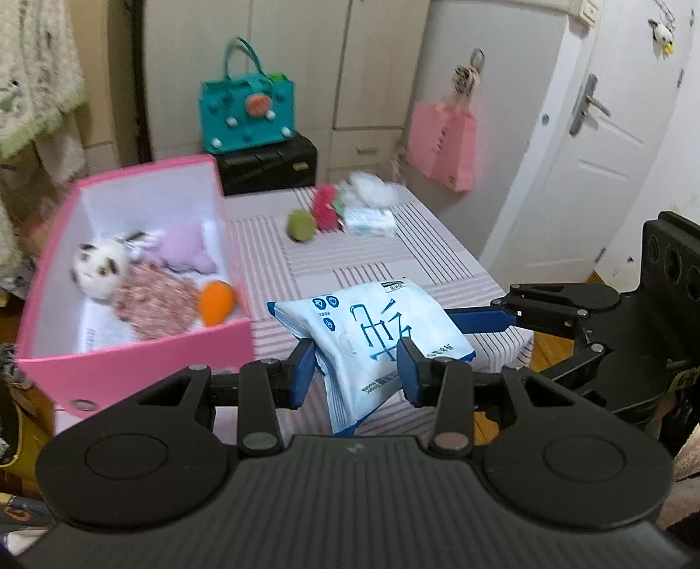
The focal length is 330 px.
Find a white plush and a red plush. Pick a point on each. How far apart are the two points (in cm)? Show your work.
White plush: pixel (99, 267), depth ~ 27.2 cm
Red plush: pixel (326, 206), depth ~ 46.1 cm
Offset across the image ~ 25.0 cm
Depth offset = 46.1 - 27.2 = 18.9 cm
Distance = sqrt(offset across the image**2 + depth offset**2) = sqrt(25.0**2 + 18.9**2) = 31.3 cm
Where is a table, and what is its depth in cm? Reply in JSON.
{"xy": [394, 263], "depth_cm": 45.4}
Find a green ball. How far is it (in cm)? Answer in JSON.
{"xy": [301, 226], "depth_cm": 43.9}
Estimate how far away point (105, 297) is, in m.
0.282
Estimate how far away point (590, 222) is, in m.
1.164
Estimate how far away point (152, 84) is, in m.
0.769
